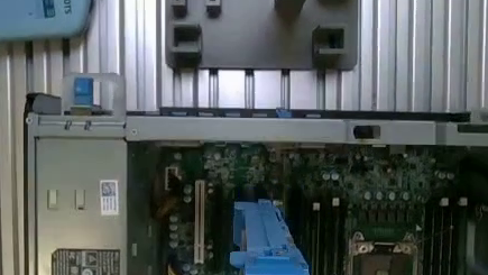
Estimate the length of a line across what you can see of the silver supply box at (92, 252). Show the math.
Actual size ≈ 7.0 cm
Opposite edges: (31, 253), (126, 252)
Apparent size = √((126 − 31)² + (253 − 252)²) = 95 px
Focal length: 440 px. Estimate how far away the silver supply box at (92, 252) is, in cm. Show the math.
Depth = focal length × actual size ÷ apparent size = 440 × 7.0 ÷ 95 = 32.4 cm
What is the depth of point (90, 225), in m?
0.321
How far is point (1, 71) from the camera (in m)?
0.477
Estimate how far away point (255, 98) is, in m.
0.483
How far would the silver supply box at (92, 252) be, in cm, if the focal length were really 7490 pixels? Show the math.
Depth = focal length × actual size ÷ apparent size = 7490 × 7.0 ÷ 95 = 551.9 cm
